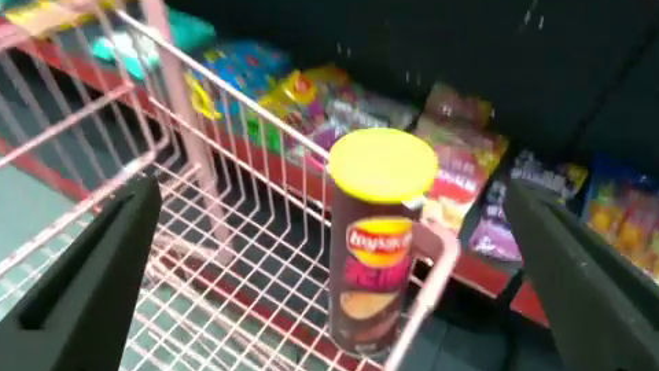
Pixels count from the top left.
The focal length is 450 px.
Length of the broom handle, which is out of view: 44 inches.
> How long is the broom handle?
The broom handle is 44 inches long.
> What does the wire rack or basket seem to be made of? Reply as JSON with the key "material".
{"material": "metal"}
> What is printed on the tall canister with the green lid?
The tall canister's lid is yellow, not green, and its printing includes a red and yellow logo and a picture of a chip.
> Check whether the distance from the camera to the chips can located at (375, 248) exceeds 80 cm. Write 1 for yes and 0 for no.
0
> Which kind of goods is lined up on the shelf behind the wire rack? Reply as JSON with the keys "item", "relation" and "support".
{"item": "colorful snack bags", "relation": "on", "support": "shelf"}
